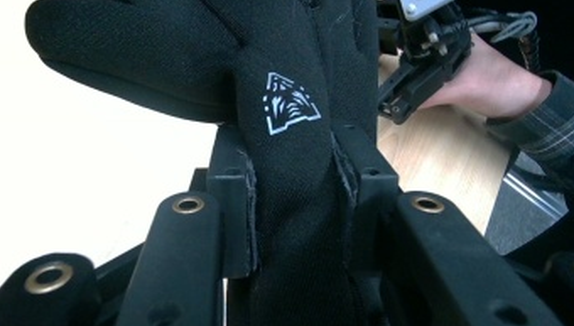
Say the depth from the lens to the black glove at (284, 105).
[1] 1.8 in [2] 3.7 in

[2]

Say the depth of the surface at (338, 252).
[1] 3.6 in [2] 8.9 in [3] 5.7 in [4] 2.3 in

[1]

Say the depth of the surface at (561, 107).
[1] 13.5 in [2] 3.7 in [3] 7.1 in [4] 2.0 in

[1]

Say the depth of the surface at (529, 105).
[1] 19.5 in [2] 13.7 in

[2]

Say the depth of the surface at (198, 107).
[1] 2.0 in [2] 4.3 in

[2]

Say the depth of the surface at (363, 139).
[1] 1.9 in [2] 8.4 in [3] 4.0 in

[3]

